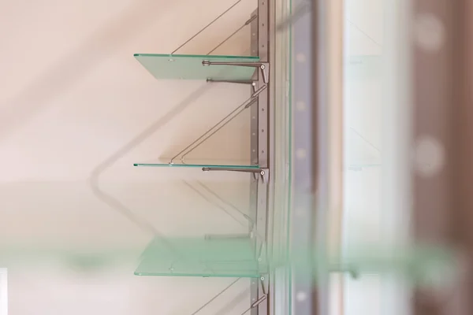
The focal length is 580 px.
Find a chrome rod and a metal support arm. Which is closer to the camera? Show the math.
Chrome rod: at (209, 131), depth ~ 153.6 cm
Metal support arm: at (253, 64), depth ~ 138.3 cm
Depths: 138.3 < 153.6
Closer: metal support arm
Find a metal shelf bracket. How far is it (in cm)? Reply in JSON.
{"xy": [253, 171], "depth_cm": 140.9}
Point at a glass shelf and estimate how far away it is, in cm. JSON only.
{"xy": [201, 257], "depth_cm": 144.1}
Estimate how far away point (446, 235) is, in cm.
62.1
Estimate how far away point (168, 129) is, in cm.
154.2
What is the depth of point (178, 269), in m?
1.41
